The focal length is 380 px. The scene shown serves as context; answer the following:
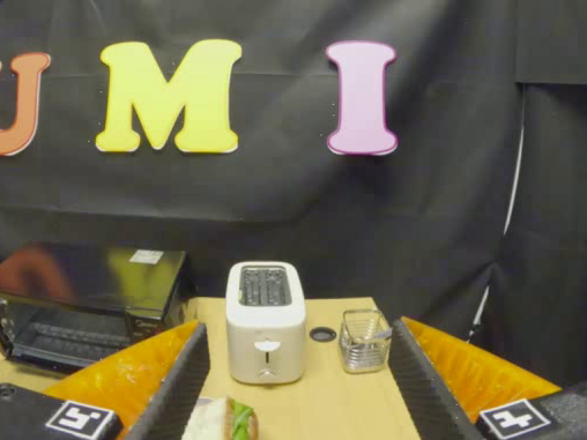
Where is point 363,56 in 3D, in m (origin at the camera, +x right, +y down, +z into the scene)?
(0.166, -0.429, 0.771)

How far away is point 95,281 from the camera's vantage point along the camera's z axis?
0.522m

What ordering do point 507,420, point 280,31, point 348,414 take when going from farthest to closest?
point 280,31, point 348,414, point 507,420

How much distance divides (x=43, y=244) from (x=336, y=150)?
27.05 inches

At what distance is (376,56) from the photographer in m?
0.771

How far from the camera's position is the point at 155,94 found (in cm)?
78.8

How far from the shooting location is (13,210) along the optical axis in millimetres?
811

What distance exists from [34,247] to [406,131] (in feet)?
2.874

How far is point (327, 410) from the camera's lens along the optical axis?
19.71 inches

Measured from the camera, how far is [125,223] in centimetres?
85.4

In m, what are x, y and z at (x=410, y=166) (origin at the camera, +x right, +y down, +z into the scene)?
(0.286, -0.142, 0.858)

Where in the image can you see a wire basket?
[364, 340]

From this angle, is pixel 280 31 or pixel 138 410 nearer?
pixel 138 410

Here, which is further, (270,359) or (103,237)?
(103,237)

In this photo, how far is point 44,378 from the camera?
486 mm

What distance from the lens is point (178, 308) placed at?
546mm

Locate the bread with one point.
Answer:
(207,427)

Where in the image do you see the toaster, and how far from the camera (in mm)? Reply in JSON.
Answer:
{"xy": [265, 320], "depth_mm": 516}

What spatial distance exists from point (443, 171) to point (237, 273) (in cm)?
57.7

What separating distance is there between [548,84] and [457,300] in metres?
0.711
